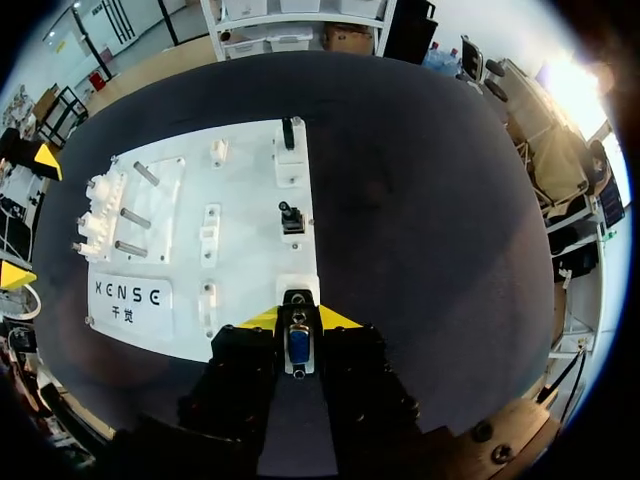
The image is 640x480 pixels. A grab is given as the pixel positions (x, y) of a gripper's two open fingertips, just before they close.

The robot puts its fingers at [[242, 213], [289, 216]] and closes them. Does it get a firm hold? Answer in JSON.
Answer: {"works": false, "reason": "finger_hits_object"}

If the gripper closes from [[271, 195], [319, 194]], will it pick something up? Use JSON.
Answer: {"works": false, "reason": "misses"}

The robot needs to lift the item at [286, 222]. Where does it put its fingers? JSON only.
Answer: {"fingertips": [[267, 222], [317, 225]]}

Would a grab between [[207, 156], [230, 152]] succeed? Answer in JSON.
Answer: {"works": true}

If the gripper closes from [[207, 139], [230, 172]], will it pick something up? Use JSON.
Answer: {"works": true}

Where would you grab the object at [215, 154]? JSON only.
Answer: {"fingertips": [[206, 152], [234, 149]]}

